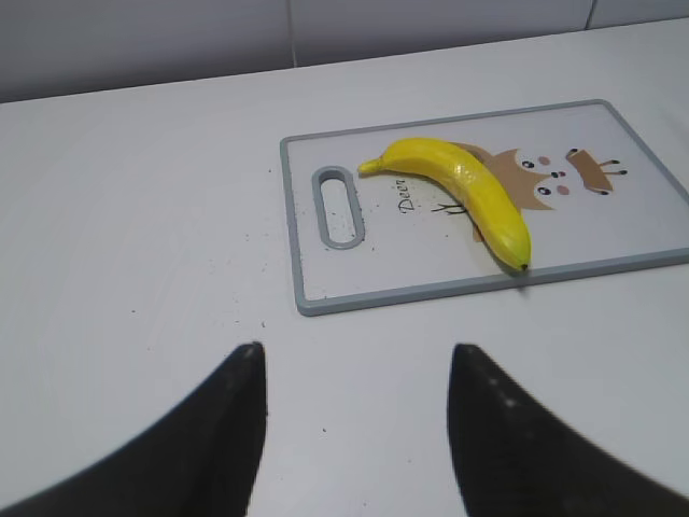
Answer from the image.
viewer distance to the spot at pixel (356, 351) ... 40 centimetres
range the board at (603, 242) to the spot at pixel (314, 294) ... 25 centimetres
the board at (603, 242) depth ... 46 centimetres
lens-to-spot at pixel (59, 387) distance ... 39 centimetres
